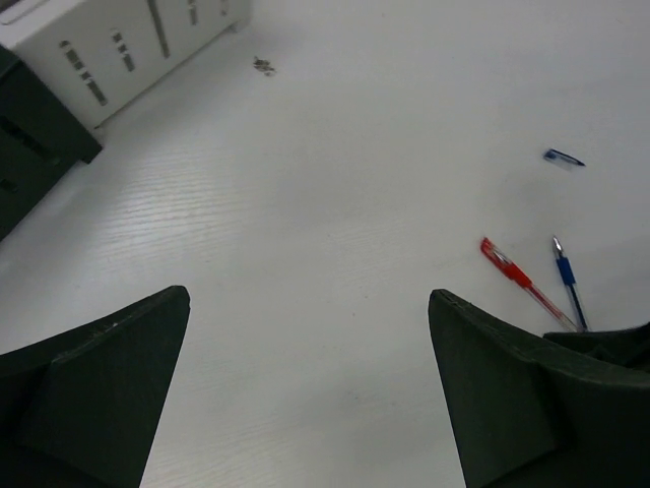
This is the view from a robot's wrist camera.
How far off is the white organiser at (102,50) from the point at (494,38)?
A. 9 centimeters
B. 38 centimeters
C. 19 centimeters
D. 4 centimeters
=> B
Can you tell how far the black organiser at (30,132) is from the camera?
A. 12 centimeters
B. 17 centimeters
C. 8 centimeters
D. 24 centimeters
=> D
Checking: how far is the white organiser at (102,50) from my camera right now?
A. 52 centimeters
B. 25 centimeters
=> B
